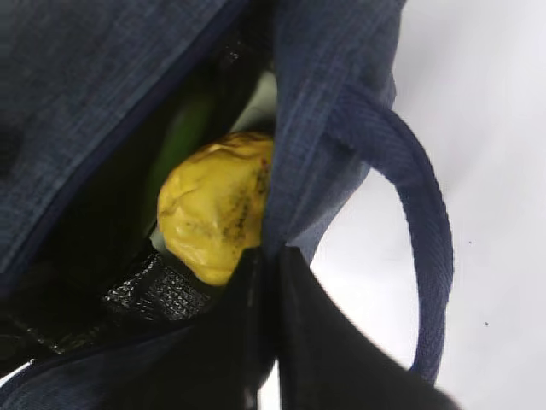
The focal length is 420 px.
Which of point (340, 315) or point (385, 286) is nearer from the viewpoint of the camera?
point (340, 315)

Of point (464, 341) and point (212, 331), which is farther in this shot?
point (464, 341)

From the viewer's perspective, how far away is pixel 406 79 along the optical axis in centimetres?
32.0

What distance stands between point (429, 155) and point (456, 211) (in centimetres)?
4.6

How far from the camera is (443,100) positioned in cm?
31.6

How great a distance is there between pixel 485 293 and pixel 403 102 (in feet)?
0.50

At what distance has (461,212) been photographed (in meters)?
0.31

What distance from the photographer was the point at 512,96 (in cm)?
31.1

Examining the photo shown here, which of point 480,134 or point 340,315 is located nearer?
point 340,315

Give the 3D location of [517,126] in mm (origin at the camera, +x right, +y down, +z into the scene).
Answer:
(178, -45, 309)

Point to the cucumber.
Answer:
(183, 136)

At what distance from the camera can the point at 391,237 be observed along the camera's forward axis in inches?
12.49

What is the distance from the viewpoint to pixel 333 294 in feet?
1.05

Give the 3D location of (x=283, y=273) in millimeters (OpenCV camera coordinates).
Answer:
(2, 20, 100)

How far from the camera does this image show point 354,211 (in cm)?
32.1

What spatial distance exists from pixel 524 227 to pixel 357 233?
11.8 centimetres

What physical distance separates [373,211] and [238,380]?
27.0cm

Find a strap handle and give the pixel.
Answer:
[419,206]

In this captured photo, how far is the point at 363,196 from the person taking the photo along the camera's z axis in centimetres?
32.0
